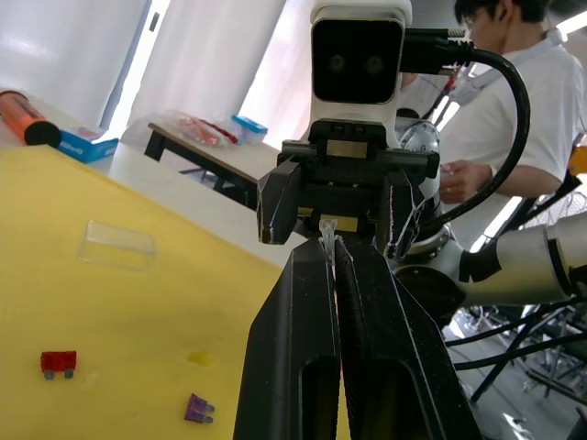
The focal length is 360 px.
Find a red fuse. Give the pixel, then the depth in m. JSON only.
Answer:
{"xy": [60, 364], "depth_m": 0.220}

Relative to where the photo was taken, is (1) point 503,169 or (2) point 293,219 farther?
(1) point 503,169

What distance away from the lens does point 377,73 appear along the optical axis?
0.17 meters

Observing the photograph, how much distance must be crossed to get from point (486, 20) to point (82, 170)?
39.73 inches

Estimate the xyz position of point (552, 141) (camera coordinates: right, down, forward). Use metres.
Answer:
(0.625, -0.190, 0.861)

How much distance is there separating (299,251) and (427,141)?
9.12 inches

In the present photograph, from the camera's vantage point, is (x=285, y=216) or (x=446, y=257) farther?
(x=446, y=257)

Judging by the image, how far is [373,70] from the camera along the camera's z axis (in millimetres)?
171

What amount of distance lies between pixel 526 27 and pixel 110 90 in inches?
47.23

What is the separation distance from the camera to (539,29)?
2.964ft

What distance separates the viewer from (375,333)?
0.06 metres

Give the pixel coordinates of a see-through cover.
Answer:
(116, 244)

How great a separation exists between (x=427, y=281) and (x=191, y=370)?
223mm

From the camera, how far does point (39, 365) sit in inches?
8.58

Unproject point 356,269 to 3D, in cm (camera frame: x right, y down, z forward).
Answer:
(1.3, 1.0, 7.5)

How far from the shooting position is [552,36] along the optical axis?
892 millimetres

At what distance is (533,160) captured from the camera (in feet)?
2.84

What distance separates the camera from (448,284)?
0.34 meters

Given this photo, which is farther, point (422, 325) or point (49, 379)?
point (49, 379)
